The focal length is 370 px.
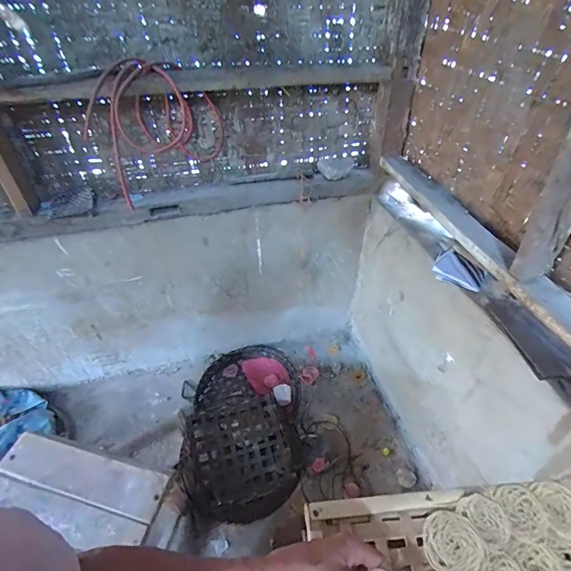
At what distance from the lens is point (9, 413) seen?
4.413 ft

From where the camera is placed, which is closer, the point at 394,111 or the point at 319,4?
the point at 319,4

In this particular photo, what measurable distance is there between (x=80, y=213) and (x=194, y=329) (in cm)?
61.4

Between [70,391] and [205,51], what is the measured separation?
1.33 metres

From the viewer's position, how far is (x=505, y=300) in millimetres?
909

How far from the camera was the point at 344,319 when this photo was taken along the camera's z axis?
1695 mm

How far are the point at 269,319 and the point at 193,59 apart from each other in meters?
1.00

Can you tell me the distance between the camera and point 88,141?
1.03 metres

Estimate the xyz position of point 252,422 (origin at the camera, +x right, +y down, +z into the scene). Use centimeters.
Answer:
(-11.9, 49.5, 133.7)

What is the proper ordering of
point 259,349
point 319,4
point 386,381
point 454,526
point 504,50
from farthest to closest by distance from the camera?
point 259,349, point 386,381, point 319,4, point 504,50, point 454,526

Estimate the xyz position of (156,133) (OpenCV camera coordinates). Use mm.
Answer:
(-377, -444, 1089)

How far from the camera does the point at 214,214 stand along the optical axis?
1.21 meters

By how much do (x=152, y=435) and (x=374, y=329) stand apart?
96.4cm

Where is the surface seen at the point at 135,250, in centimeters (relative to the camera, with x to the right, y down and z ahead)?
(-48.4, -11.4, 120.1)

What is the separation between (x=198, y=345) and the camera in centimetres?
159.0

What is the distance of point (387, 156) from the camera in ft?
4.15

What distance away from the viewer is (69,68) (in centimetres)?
88.8

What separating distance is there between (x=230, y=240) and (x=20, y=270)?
0.65m

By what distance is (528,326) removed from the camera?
32.64 inches

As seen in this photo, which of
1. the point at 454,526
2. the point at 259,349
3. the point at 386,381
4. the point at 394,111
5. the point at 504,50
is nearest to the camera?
the point at 454,526

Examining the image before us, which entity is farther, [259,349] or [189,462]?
[259,349]

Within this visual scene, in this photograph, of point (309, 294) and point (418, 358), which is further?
point (309, 294)

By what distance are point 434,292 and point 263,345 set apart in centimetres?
81.1
